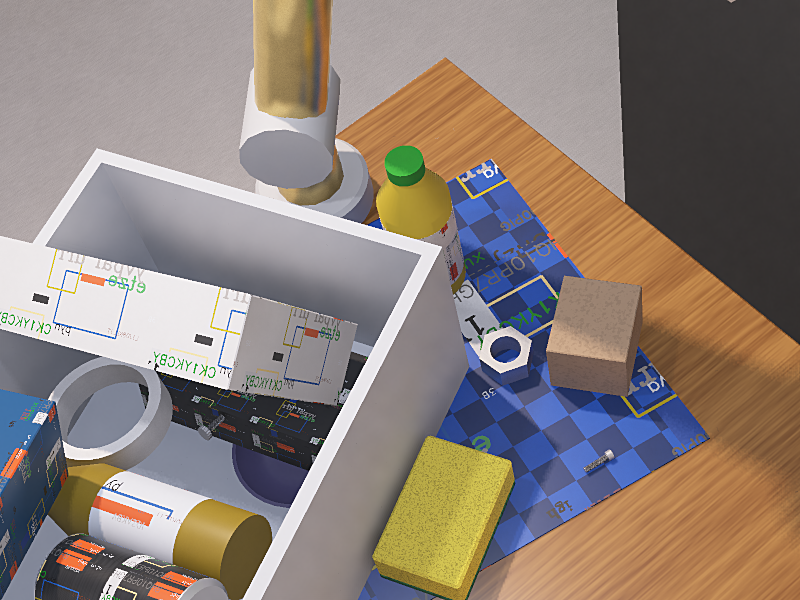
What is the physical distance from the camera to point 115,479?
100.5 cm

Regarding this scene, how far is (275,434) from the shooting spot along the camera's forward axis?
1.067 metres

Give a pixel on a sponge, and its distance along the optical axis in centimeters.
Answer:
[445,519], 104.6 centimeters

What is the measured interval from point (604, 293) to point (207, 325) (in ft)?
1.098

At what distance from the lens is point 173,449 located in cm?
115.4

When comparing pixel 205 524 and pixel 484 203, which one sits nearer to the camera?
pixel 205 524

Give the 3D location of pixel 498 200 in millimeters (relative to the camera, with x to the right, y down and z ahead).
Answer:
(86, -87, 1244)

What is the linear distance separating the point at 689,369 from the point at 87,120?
1409 millimetres

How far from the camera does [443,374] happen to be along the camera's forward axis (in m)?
1.100

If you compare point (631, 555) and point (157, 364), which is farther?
point (631, 555)

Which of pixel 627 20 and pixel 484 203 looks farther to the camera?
pixel 627 20

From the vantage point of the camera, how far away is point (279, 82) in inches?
43.25

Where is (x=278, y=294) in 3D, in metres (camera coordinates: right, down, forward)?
(-0.100, -0.005, 1.173)

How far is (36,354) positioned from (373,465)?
11.38 inches

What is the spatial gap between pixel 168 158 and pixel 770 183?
1052 millimetres

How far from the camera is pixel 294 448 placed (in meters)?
1.068

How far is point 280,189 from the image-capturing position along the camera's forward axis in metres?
1.231

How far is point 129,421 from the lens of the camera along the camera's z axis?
117.5 cm
